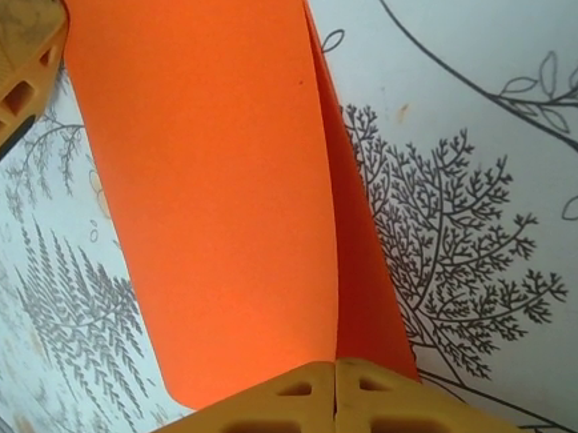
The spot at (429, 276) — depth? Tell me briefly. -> It's about 3.3 inches away.
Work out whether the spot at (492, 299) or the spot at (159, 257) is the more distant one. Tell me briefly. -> The spot at (159, 257) sits farther back.
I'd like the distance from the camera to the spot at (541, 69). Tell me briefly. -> About 2.4 inches from the camera.
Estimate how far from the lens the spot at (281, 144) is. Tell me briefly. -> About 3.9 inches from the camera.
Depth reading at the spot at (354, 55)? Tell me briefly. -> 3.2 inches or so.
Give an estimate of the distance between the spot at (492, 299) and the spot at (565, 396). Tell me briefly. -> It comes to 0.7 inches.
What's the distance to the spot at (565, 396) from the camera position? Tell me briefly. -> Around 2.9 inches.
